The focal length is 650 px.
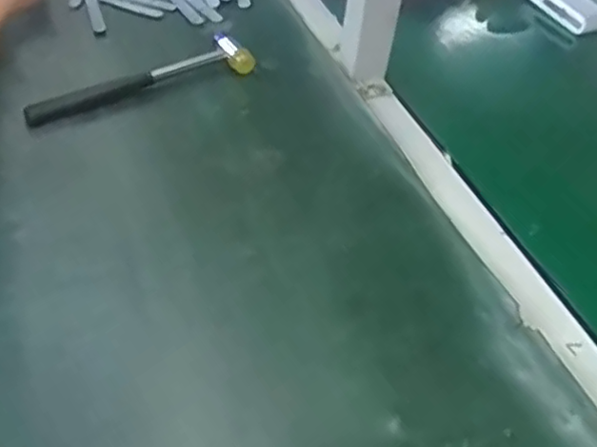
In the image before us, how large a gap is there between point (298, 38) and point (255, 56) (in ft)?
0.203

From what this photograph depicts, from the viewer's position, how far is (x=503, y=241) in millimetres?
582

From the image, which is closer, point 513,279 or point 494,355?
point 494,355

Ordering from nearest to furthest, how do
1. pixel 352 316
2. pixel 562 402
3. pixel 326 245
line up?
pixel 562 402
pixel 352 316
pixel 326 245

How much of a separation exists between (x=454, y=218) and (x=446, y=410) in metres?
0.187

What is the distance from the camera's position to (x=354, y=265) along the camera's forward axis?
559 mm

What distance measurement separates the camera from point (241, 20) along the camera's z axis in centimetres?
80.2

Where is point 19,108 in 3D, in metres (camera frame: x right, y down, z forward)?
(-0.285, -0.118, 0.635)

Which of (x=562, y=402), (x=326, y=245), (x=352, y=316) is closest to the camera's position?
(x=562, y=402)

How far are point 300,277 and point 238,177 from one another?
13.1 cm

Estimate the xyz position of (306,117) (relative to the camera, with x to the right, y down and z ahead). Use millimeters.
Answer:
(6, -110, 680)

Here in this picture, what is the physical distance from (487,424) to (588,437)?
0.062m

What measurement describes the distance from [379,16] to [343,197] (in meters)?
0.196

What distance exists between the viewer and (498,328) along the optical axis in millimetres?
507

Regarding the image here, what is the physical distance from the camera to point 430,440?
44.9 centimetres

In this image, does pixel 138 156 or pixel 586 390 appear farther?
pixel 138 156

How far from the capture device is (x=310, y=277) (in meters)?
0.544

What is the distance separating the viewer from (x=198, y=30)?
766 mm

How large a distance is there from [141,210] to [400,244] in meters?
0.228

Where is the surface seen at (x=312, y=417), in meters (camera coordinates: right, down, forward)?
(0.009, 0.136, 0.460)

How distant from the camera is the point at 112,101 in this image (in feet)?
2.188

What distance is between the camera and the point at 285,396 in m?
0.470

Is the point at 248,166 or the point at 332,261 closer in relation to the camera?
the point at 332,261
